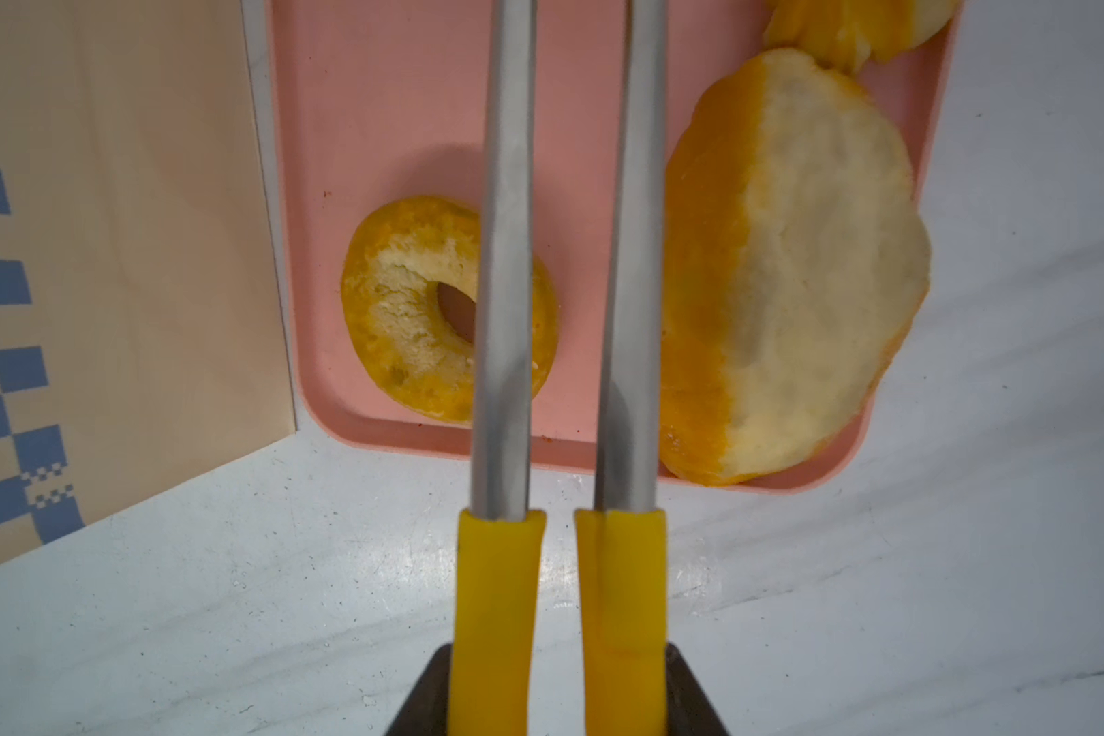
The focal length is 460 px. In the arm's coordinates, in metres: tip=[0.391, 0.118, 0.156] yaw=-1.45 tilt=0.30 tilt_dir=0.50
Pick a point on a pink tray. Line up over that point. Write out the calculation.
Pink tray: pixel (377, 66)
Going straight down, the gripper lands at: (560, 670)
Gap right in the image ≈ -0.097 m
Gap up in the image ≈ 0.169 m
Image right, in the arm's axes = (cos(yaw), sin(yaw)) = (cos(-1.45), sin(-1.45)) = (0.121, -0.993)
Image up, in the arm's axes = (-sin(yaw), cos(yaw)) = (0.993, 0.121)
Move = gap right · image right + gap up · image up = -0.097 · (0.121, -0.993) + 0.169 · (0.993, 0.121) = (0.156, 0.117) m
Goal = tip + move = (0.391, 0.118) + (0.156, 0.117) = (0.547, 0.235) m
Length of the move = √(0.156² + 0.117²) = 0.195 m
Already lined up (within 0.02 m)? 0.195 ≥ 0.02, so no
